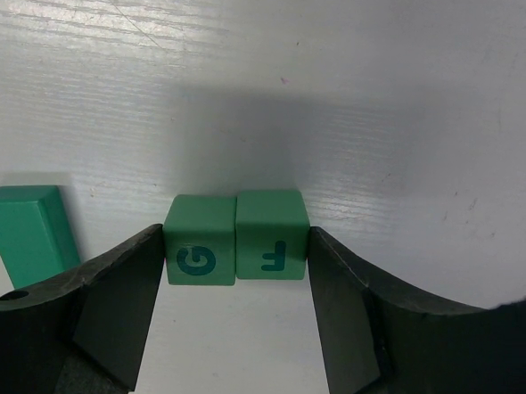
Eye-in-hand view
Query: If I stand where the camera is, which way do I move my hand to go from the notched green block at (273, 225) to the long green block at (25, 216), left or right?
Result: Left.
Query: Would it be false to say the long green block at (25, 216) is to the right of the notched green block at (273, 225) from the camera's view?
Result: Yes.
